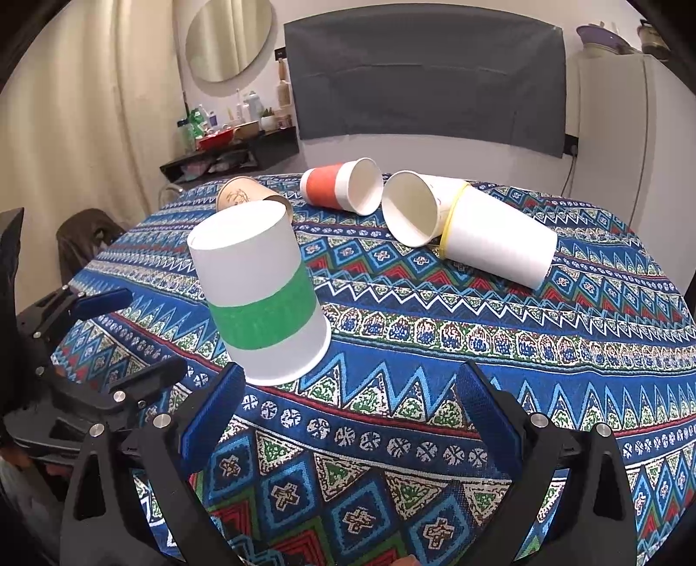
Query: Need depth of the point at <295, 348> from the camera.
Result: about 14.6 cm
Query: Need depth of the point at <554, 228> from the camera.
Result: about 27.6 cm
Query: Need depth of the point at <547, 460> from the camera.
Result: about 4.4 cm
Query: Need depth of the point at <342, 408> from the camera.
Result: about 13.7 cm
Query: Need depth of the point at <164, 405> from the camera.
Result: about 13.6 cm
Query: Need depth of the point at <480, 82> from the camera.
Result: about 67.5 cm
